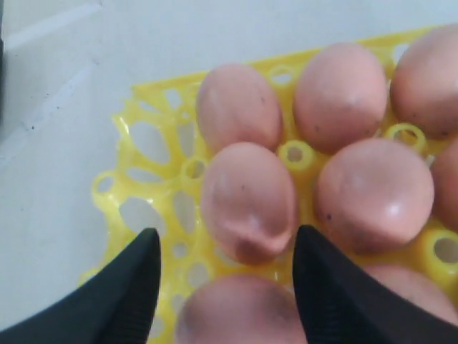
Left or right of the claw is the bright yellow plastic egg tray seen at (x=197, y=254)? Left
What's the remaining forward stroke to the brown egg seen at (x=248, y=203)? Approximately 0.017 meters
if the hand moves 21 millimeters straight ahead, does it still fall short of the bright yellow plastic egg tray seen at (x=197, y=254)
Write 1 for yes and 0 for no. 1
